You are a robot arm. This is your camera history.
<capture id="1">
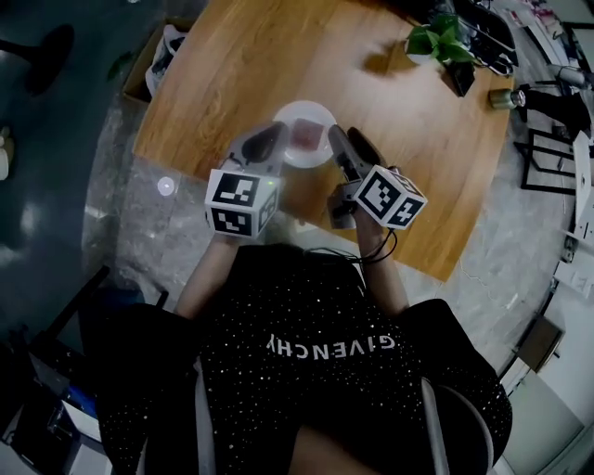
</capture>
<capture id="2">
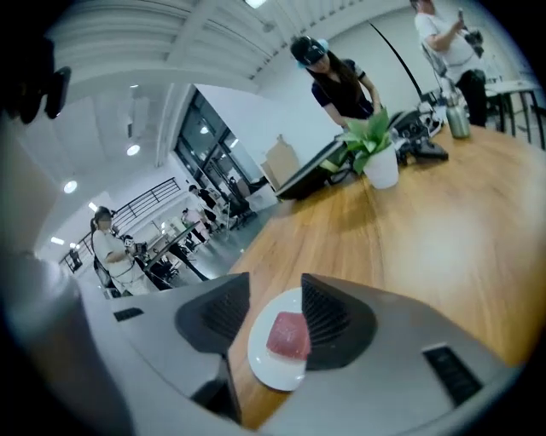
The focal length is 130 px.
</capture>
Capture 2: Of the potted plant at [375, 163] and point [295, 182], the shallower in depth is the potted plant at [375, 163].
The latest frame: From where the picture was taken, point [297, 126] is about 2.45m away.
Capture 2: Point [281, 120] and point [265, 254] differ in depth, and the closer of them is point [265, 254].
